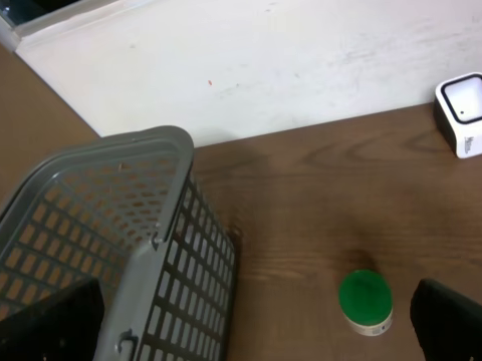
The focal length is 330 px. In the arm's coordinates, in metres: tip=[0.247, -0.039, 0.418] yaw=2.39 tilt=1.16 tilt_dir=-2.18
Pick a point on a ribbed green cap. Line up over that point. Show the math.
Ribbed green cap: at (365, 291)
Where the gripper would land: below the picture
Error right in the picture ≈ 0.037 m
Error up in the picture ≈ 0.118 m
Picture right, in the arm's axes = (cos(yaw), sin(yaw)) = (cos(2.39), sin(2.39)) = (-0.731, 0.683)
Picture up, in the arm's axes = (-sin(yaw), cos(yaw)) = (-0.683, -0.731)
Move = error right × picture right + error up × picture up = 0.037 × (-0.731, 0.683) + 0.118 × (-0.683, -0.731) = (-0.108, -0.061) m
New position = tip + move = (0.247, -0.039) + (-0.108, -0.061) = (0.139, -0.100) m
Distance to move = √((-0.108)² + (-0.061)²) = 0.124 m
Already lined up (within 0.02 m)? 0.124 ≥ 0.02, so no
